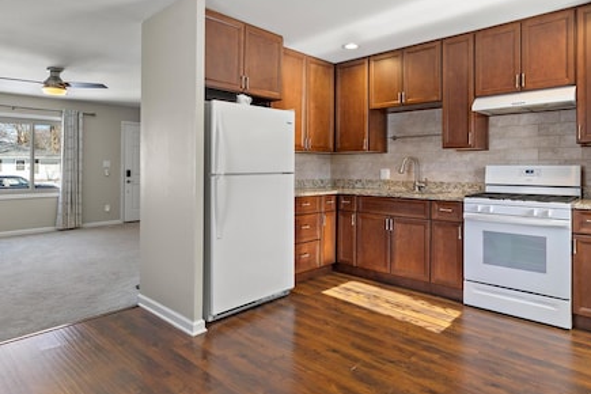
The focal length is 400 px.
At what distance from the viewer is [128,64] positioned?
490 cm

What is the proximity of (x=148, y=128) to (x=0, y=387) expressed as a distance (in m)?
1.95

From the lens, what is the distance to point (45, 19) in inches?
136

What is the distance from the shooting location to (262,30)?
3.48 metres

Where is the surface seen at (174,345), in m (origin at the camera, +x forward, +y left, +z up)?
(2.75, 0.79, -0.98)

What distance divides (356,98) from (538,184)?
203cm

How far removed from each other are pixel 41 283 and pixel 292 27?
355cm

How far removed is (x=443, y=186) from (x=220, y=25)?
103 inches

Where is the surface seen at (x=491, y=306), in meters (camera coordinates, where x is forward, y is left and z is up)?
(3.14, -1.59, -0.88)

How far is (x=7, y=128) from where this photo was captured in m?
7.10

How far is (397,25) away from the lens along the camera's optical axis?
3.33 meters

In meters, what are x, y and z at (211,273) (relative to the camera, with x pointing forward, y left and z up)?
(3.04, 0.61, -0.57)

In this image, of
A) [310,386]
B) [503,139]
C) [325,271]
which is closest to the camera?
[310,386]

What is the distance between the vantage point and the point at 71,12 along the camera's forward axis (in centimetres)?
329

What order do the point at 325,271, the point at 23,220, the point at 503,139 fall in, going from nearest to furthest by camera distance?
the point at 503,139 < the point at 325,271 < the point at 23,220

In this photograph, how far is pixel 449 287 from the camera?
11.3 feet

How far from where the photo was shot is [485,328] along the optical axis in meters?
2.85

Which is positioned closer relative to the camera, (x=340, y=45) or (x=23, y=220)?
(x=340, y=45)

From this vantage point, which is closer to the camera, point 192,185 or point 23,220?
point 192,185

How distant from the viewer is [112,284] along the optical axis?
419 centimetres

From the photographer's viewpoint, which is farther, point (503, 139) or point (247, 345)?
point (503, 139)

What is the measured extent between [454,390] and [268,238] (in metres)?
1.85

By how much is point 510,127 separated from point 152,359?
11.2 feet
